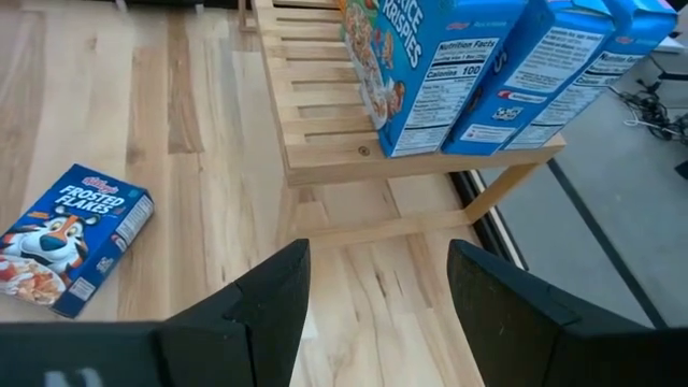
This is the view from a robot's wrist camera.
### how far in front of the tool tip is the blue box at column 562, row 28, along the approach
Around 101mm forward.

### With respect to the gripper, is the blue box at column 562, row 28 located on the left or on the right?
Going by the photo, right.

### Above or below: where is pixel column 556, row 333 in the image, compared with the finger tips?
Pixel column 556, row 333 appears below the finger tips in the image.

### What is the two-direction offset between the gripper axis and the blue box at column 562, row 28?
It's 100mm right and 74mm up.

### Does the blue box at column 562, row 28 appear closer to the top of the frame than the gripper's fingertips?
Yes.

